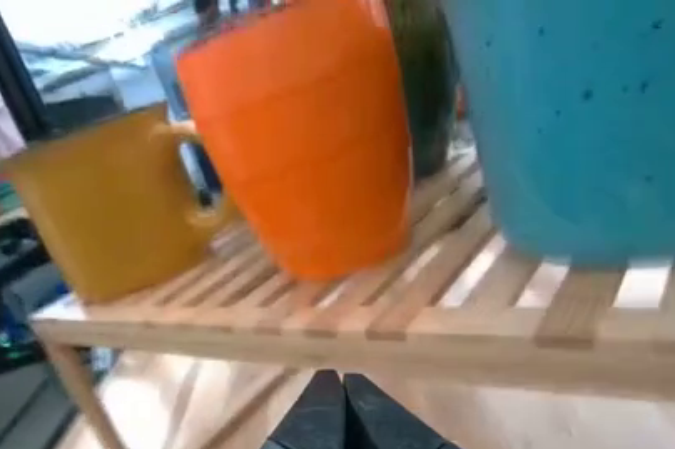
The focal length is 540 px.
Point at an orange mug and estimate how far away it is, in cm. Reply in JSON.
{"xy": [289, 80], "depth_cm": 19.9}
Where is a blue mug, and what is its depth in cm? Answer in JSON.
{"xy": [642, 99], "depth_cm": 13.8}
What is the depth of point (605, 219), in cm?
15.9
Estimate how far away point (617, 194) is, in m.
0.153
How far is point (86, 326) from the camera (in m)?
0.328
